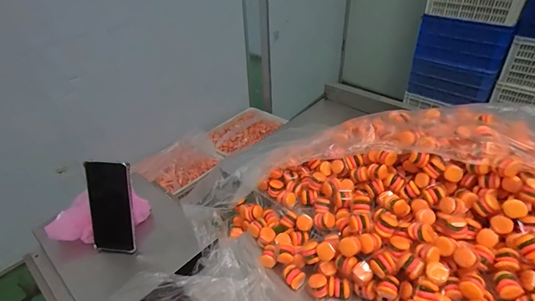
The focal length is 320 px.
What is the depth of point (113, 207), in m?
0.548
